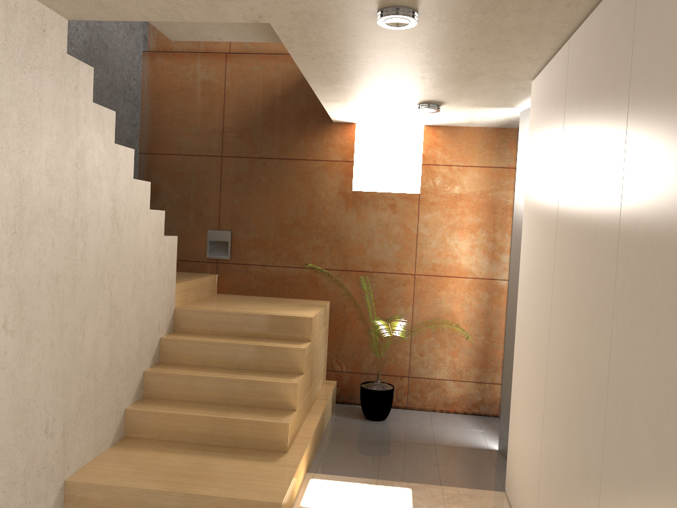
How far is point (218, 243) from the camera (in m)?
5.360
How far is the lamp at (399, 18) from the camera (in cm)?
253.7
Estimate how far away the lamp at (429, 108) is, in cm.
433.8
